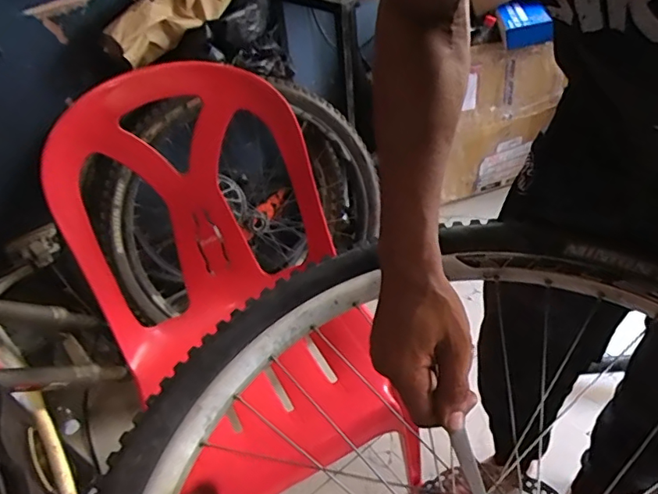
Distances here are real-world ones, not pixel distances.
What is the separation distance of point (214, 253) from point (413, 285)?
60.6 centimetres

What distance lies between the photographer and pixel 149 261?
4.463 feet

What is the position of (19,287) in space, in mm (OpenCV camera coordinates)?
(-714, 93, 1228)

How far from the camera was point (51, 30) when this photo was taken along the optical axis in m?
1.100

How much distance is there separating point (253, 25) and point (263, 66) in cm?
9.4

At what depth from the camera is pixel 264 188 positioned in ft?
4.366

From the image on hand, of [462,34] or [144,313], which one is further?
[144,313]

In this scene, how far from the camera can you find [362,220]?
4.405 ft

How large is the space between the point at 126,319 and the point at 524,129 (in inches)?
50.88

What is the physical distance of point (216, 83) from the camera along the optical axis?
2.745ft

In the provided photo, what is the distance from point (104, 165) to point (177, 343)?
0.440 meters

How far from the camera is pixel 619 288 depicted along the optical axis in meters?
0.505

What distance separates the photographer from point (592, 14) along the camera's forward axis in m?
0.236

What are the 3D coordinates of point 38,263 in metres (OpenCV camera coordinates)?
(-0.715, 0.042, 1.307)

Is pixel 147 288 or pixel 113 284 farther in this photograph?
pixel 147 288

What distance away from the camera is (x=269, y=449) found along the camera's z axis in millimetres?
761

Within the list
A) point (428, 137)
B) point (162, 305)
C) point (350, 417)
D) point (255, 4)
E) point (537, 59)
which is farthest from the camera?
point (537, 59)

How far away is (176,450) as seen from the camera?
0.486 metres

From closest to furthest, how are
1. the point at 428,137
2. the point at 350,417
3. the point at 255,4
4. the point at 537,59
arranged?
the point at 428,137 → the point at 350,417 → the point at 255,4 → the point at 537,59

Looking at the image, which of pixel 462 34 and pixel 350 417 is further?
pixel 350 417

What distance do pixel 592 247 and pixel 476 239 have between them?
0.120m

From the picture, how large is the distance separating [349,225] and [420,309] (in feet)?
3.630

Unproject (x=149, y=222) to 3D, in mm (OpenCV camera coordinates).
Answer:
(-444, -61, 1298)
